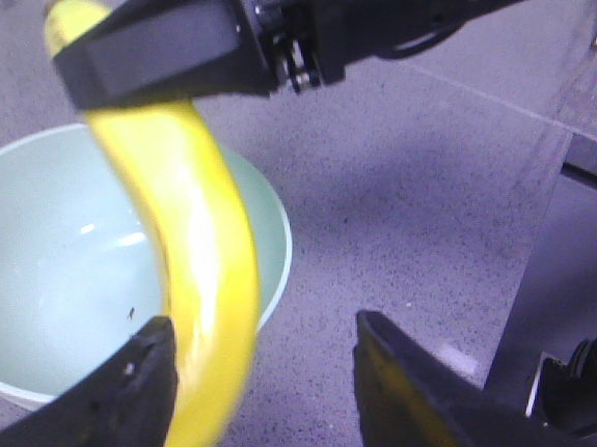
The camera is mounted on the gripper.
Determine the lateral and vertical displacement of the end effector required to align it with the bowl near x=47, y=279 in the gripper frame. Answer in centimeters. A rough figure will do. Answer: 14 centimeters to the left / 8 centimeters down
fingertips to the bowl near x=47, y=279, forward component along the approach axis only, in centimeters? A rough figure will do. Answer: About 21 centimeters
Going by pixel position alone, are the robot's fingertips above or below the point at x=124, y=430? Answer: Above
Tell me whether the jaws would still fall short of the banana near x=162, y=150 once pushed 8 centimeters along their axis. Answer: No
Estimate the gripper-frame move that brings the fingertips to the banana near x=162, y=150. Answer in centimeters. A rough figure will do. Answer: 3 centimeters to the left / 4 centimeters up / 6 centimeters forward
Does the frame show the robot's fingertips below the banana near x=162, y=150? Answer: Yes
